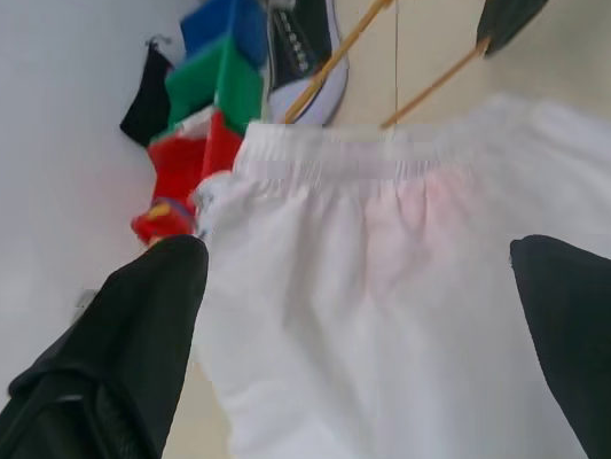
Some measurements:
Find the distance between point 292,70 and the camera. Measure in inches. Round it. Don't use digits.
Answer:
Nineteen inches
How far from the camera would you say point 164,71 is, in inches? Round it. Don't use digits.
Answer:
Twenty-seven inches
Report the depth value at point 153,122. Measure in inches. Round it. Don't use digits.
Answer:
Twenty-six inches
which is deeper point 514,88 or point 244,63
Answer:
Point 244,63
Is distance camera to point 108,141 smaller than 60 inches? Return a boolean.
Answer:
True
does point 55,305 sit further than 50 inches away from the lens
Return a boolean.
Answer:
False
